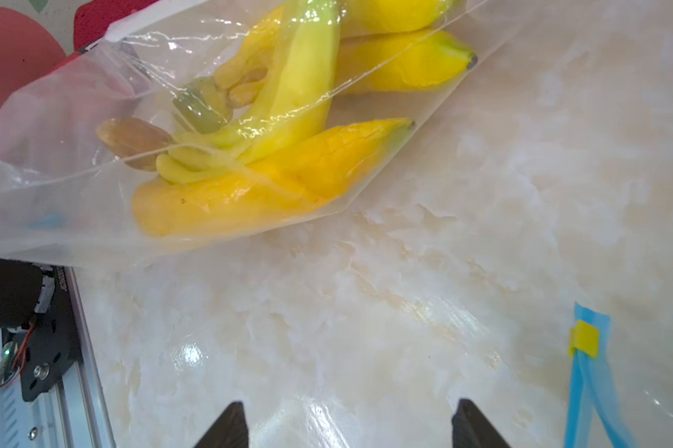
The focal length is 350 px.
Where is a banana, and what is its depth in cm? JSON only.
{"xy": [286, 185], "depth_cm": 18.5}
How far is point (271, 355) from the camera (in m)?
0.249
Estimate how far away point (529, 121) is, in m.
0.225
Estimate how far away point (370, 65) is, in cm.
21.0
